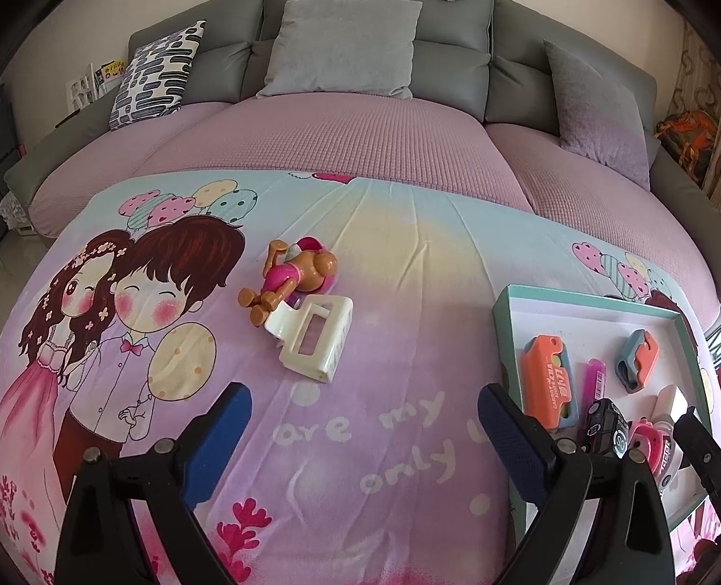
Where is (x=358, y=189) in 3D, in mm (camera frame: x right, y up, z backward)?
(-2, 117, -314)

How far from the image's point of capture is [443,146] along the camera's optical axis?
0.44 meters

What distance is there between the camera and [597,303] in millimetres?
200

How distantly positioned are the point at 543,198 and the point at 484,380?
1.277 ft

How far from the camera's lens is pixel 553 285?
23.8 cm

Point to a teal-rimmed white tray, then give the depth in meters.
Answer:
(505, 311), 0.190 meters

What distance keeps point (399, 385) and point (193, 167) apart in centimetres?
44.8

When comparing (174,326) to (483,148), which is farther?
(483,148)

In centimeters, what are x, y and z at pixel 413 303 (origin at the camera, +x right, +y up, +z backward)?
(4.1, -0.9, -22.1)

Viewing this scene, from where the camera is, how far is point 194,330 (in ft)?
0.65

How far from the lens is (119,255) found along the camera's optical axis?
0.23m

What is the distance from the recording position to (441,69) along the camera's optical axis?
628mm

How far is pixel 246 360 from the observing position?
0.610ft

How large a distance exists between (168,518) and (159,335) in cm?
19.8

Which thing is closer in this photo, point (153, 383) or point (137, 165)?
point (153, 383)

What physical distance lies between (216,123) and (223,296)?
529mm

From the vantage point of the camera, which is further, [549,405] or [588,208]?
[588,208]

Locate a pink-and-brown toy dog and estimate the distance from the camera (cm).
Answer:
(294, 278), 18.3 cm

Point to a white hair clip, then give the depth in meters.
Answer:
[314, 339], 0.175 meters

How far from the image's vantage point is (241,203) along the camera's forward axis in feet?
0.96
